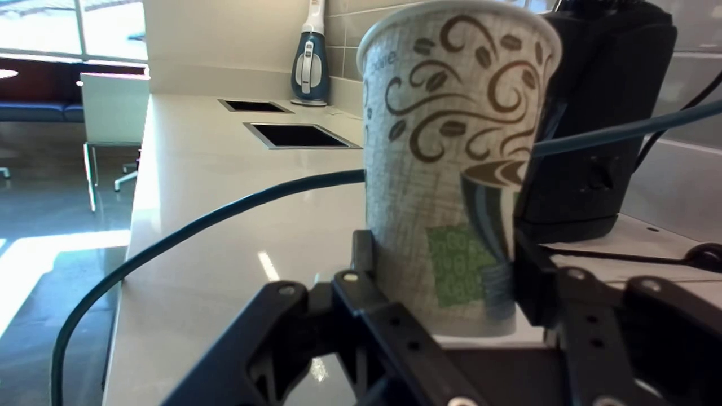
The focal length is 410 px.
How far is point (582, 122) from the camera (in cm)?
38.9
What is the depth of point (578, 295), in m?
0.11
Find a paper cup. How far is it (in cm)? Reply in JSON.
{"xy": [457, 61], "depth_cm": 12.8}
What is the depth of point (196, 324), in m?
0.26
